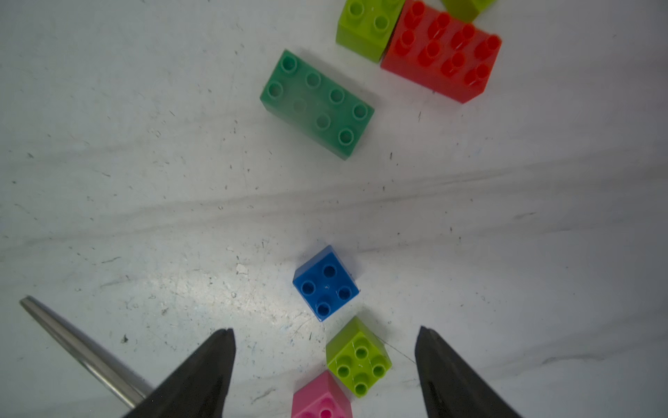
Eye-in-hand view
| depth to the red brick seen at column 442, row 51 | 14.2 centimetres |
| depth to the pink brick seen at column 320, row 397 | 15.8 centimetres |
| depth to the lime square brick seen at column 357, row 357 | 15.2 centimetres |
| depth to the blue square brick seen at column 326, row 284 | 15.0 centimetres |
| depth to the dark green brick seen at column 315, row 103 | 14.1 centimetres |
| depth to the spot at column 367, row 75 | 16.1 centimetres |
